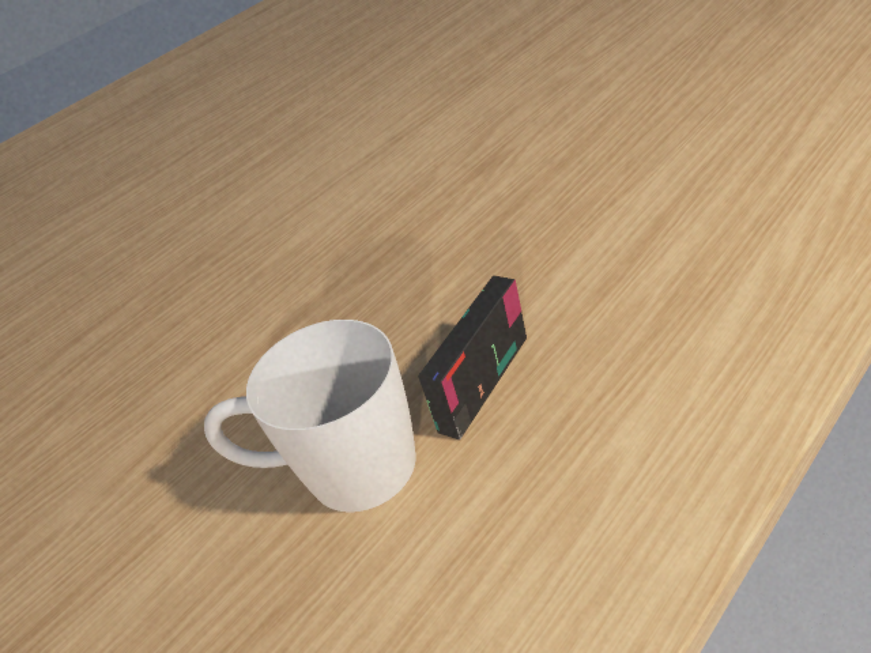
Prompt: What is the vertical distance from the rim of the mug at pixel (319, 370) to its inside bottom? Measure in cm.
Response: 8

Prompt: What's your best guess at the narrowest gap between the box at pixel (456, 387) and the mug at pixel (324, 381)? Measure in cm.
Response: 1

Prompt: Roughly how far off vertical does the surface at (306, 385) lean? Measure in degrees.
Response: 5

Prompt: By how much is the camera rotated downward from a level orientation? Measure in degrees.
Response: 40

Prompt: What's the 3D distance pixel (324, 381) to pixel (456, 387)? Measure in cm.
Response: 9

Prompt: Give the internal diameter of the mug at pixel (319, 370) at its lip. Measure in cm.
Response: 8

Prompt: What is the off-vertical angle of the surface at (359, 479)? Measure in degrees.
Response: 7

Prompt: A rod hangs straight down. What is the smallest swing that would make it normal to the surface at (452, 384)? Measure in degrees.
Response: 90

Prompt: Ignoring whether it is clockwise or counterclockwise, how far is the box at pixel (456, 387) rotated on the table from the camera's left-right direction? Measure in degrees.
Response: 59

